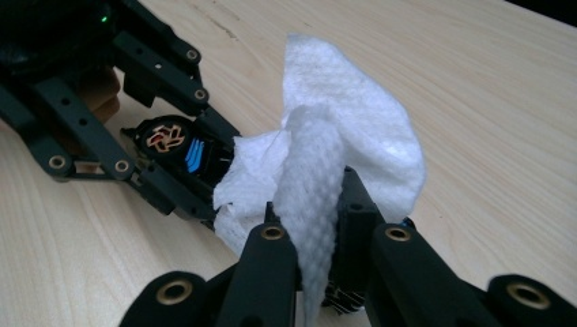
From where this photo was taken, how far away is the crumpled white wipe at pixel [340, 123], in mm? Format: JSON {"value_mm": 98}
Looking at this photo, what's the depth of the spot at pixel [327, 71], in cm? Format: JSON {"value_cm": 10.8}
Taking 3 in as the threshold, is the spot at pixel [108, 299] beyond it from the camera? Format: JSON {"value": true}
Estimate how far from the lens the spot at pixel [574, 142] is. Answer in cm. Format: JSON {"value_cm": 23.2}
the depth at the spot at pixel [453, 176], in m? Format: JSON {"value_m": 0.208}
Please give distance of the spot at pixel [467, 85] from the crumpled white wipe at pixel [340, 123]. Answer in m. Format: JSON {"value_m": 0.236}
